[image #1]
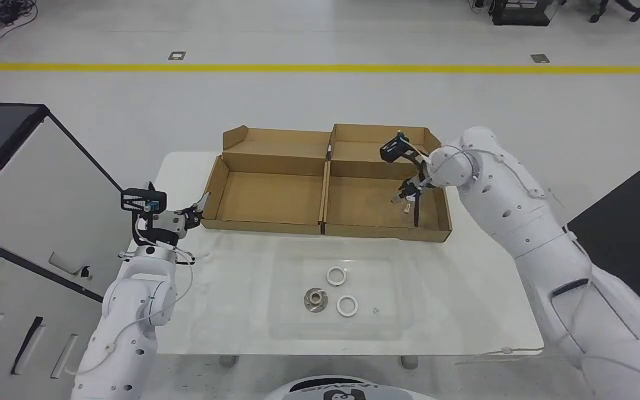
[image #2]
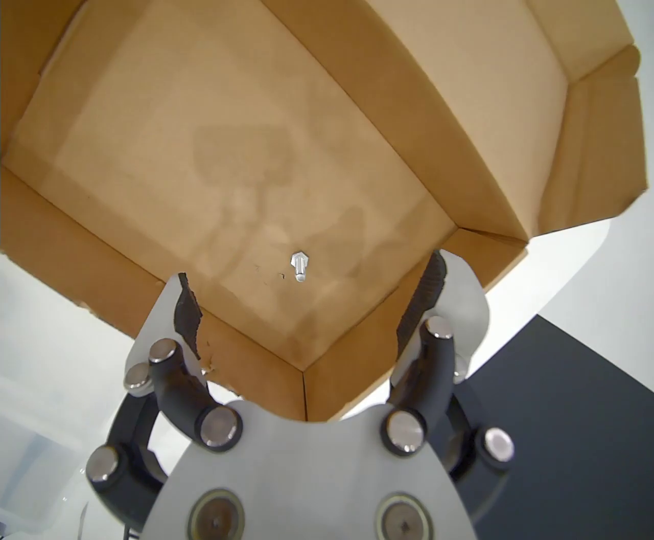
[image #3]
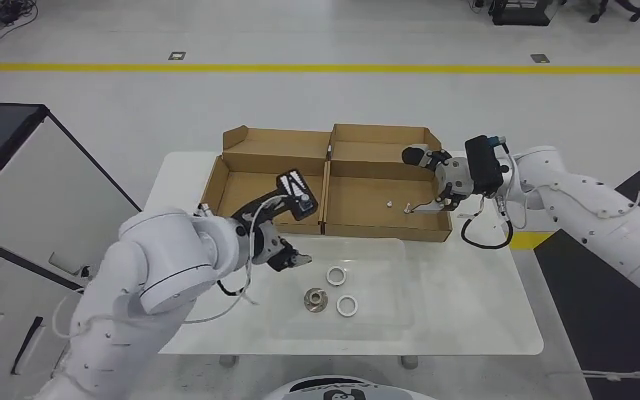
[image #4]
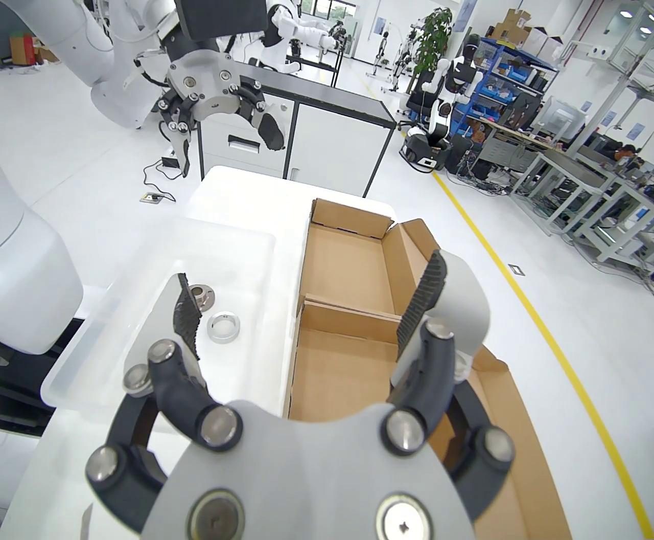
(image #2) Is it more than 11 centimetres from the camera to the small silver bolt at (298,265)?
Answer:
Yes
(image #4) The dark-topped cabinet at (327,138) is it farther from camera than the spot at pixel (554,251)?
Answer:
No
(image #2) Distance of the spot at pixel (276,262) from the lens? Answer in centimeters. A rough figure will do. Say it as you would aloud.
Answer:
Twenty-one centimetres
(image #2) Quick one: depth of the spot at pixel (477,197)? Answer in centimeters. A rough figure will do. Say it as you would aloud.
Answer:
Sixteen centimetres
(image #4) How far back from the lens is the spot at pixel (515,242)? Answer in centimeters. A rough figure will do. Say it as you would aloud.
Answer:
Two hundred fifty-three centimetres
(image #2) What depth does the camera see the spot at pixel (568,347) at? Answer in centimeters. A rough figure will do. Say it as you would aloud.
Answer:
Sixty-five centimetres
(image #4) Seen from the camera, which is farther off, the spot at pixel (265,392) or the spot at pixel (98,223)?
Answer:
The spot at pixel (98,223)
